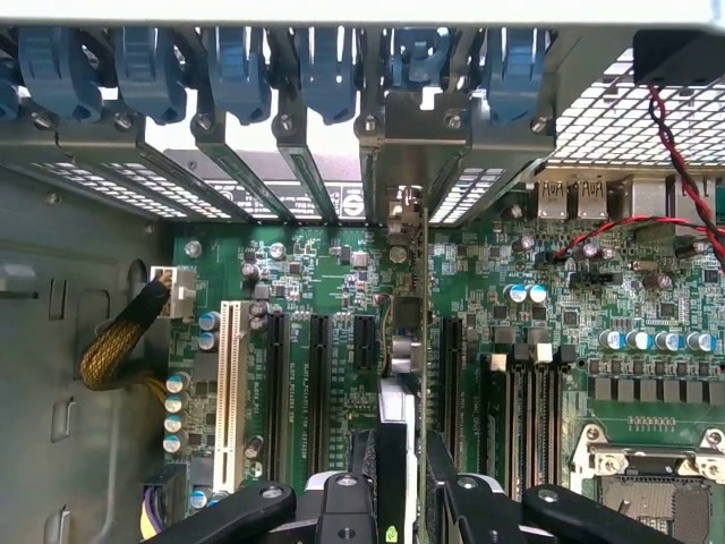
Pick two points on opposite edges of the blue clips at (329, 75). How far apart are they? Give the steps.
True span ≈ 1.2 cm
Edge pixels: (300, 78), (354, 73)
Apparent span = √((354 - 300)² + (78 - 73)²) = 54 px
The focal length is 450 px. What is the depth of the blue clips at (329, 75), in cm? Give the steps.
Depth = focal length × true span / apparent span = 450 × 1.2 / 54 = 10.0 cm
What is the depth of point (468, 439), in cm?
21.0
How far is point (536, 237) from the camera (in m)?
0.214
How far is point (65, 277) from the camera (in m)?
0.155
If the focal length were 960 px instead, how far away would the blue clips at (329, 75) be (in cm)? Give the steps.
Depth = focal length × true span / apparent span = 960 × 1.2 / 54 = 21.3 cm
